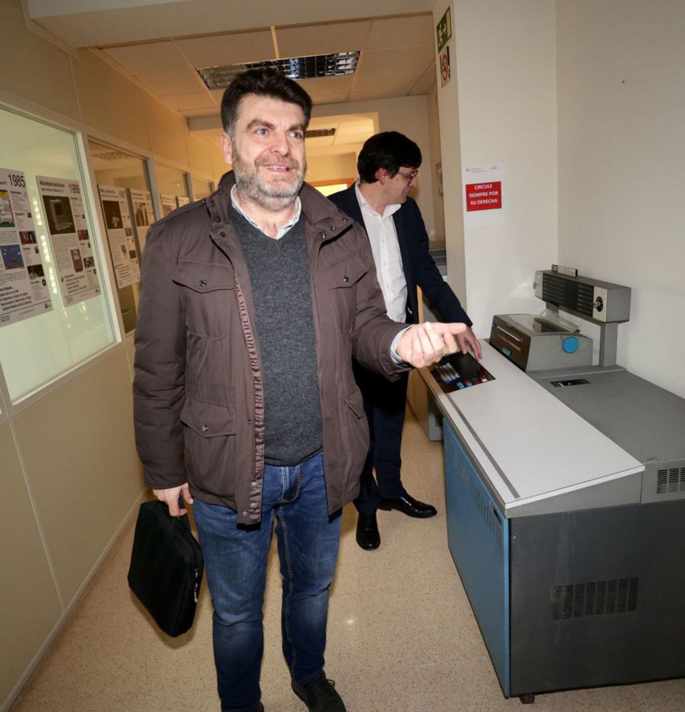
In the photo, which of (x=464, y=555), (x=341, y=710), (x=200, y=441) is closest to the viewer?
(x=200, y=441)

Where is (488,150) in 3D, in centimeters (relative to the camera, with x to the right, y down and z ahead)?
(66, -93, 231)

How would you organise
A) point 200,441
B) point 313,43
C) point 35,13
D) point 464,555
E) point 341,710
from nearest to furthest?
point 200,441
point 341,710
point 464,555
point 35,13
point 313,43

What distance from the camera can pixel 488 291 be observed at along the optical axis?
8.04 ft

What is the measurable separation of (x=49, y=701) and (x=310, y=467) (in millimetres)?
1334

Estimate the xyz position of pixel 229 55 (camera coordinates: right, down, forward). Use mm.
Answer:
(-777, -2064, 3482)

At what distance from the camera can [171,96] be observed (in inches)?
165

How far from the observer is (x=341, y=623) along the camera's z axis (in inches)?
75.5

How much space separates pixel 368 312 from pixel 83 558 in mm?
1812

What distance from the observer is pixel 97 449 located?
8.14ft

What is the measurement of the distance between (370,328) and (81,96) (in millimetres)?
2400

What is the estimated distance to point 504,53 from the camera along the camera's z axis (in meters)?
2.22

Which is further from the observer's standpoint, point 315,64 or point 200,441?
point 315,64

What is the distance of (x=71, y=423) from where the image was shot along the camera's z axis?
227 centimetres

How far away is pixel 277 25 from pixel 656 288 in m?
2.49

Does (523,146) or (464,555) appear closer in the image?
(464,555)

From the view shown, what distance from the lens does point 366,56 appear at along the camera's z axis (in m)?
3.74

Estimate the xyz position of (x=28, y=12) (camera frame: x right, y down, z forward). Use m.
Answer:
(-1.36, -1.49, 2.20)

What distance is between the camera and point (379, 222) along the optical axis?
2277 millimetres

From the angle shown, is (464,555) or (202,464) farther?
(464,555)

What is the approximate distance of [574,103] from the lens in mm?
2094

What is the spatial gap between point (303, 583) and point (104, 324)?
2.02m

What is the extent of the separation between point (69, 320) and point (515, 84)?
7.63 ft
